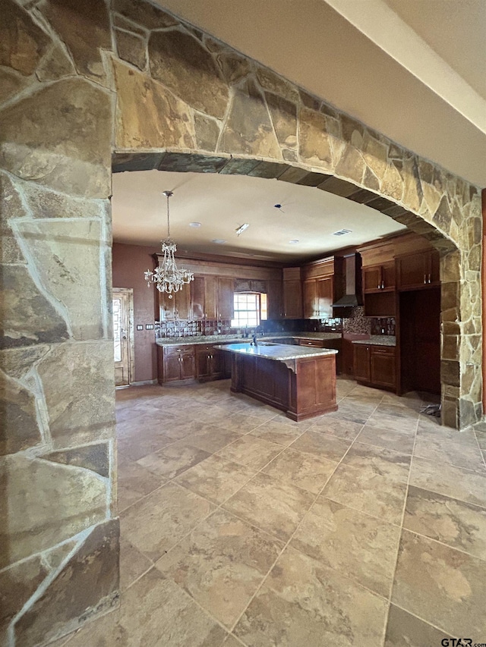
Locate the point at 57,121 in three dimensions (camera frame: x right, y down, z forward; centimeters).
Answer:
(-71, -78, 105)

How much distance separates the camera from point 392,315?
5078mm

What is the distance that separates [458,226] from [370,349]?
2579mm

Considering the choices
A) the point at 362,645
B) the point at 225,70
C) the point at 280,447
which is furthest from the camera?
the point at 280,447

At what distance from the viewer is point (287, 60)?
1.48 metres

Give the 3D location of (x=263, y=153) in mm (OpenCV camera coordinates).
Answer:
(114, -931, 1502)

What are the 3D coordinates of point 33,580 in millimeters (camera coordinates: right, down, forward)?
(-767, 944, 1007)

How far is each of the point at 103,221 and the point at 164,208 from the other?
113 inches

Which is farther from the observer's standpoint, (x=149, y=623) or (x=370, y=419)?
(x=370, y=419)

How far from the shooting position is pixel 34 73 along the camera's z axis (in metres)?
1.02

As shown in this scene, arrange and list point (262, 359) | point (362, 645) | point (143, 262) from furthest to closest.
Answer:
point (143, 262)
point (262, 359)
point (362, 645)

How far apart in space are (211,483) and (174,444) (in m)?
0.85

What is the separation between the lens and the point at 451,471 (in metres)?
2.28

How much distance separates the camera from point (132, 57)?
47.0 inches

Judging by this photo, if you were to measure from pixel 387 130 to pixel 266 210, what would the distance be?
199 cm

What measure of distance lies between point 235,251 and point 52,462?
567 centimetres

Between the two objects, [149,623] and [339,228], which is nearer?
[149,623]

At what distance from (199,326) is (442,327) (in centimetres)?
458

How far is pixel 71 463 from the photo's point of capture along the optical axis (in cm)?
108

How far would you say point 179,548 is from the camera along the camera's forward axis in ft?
5.05

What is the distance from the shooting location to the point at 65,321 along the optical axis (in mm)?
1086

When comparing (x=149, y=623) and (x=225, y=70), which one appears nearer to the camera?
(x=149, y=623)

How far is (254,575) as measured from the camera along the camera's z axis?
4.48ft
